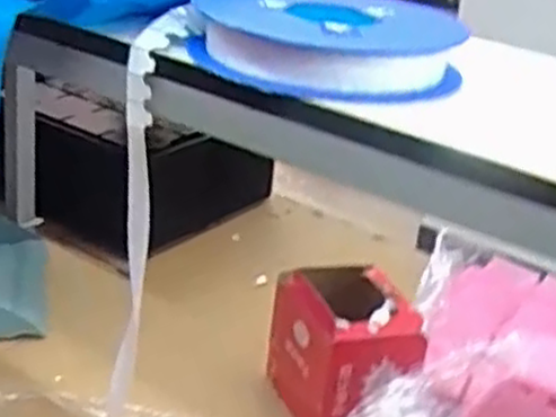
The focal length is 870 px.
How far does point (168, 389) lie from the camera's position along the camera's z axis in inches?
43.88

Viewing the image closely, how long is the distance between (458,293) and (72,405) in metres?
0.498

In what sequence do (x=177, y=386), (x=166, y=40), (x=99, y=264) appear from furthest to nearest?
(x=99, y=264)
(x=177, y=386)
(x=166, y=40)

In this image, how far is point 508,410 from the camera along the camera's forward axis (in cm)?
71.0

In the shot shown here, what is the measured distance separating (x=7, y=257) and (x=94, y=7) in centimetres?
70.8

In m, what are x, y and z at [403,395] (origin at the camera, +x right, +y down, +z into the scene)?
(0.121, 0.179, 0.839)

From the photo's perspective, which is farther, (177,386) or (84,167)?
(84,167)

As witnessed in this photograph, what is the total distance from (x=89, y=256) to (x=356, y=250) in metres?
0.417

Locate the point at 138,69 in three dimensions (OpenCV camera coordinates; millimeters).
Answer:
(-101, -101, 635)

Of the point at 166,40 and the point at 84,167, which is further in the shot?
the point at 84,167

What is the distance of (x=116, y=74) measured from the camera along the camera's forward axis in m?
0.668

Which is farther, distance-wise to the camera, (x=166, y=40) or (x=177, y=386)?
(x=177, y=386)

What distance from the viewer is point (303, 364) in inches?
38.75

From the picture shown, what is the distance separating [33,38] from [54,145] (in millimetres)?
621

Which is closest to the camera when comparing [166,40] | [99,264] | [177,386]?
[166,40]

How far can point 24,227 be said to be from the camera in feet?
4.299

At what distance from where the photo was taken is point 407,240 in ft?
4.626

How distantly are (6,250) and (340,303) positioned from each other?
0.518 m

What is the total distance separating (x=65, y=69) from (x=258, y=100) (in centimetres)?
21.0

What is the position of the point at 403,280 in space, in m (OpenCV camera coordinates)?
(0.207, 0.118, 1.429)

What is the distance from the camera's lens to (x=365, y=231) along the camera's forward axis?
4.665ft

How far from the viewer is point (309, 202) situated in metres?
1.542

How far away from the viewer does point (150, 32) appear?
650 millimetres
